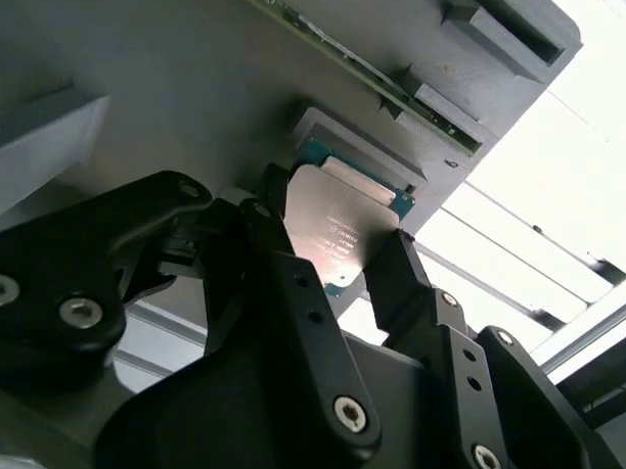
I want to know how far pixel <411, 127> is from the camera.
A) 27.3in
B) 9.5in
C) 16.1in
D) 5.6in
D)
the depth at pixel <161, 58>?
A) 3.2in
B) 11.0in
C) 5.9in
C)
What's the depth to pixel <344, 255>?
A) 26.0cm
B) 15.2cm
B)
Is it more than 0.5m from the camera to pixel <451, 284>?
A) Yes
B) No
B)
